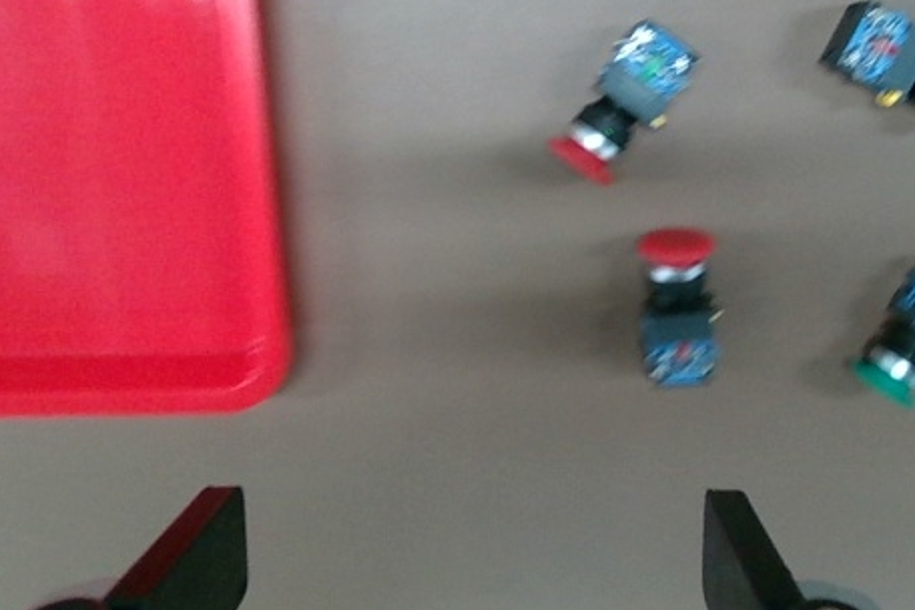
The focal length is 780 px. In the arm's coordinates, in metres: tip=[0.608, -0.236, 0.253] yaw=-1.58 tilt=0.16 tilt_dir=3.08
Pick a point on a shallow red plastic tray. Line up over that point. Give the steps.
Shallow red plastic tray: pixel (81, 253)
Spot straight below the gripper: (510, 207)
Error right in the picture ≈ -0.234 m
Error up in the picture ≈ -0.020 m
Picture right, in the arm's axes = (cos(yaw), sin(yaw)) = (cos(-1.58), sin(-1.58)) = (-0.009, -1.000)
Picture up, in the arm's axes = (-sin(yaw), cos(yaw)) = (1.000, -0.009)
Move = error right · picture right + error up · picture up = -0.234 · (-0.009, -1.000) + (-0.020) · (1.000, -0.009) = (-0.018, 0.234) m
New position = tip + move = (0.608, -0.236) + (-0.018, 0.234) = (0.590, -0.002) m
Distance to move = √((-0.018)² + 0.234²) = 0.235 m
Lined up to begin with (within 0.02 m)? 0.235 ≥ 0.02, so no
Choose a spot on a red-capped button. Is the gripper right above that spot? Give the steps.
Red-capped button: pixel (677, 247)
Spot straight below the gripper: (510, 207)
Error right in the picture ≈ 0.085 m
Error up in the picture ≈ -0.017 m
Picture right, in the arm's axes = (cos(yaw), sin(yaw)) = (cos(-1.58), sin(-1.58)) = (-0.009, -1.000)
Picture up, in the arm's axes = (-sin(yaw), cos(yaw)) = (1.000, -0.009)
Move = error right · picture right + error up · picture up = 0.085 · (-0.009, -1.000) + (-0.017) · (1.000, -0.009) = (-0.018, -0.085) m
New position = tip + move = (0.608, -0.236) + (-0.018, -0.085) = (0.590, -0.321) m
Distance to move = √((-0.018)² + (-0.085)²) = 0.087 m
Lined up (within 0.02 m)? 0.087 ≥ 0.02, so no
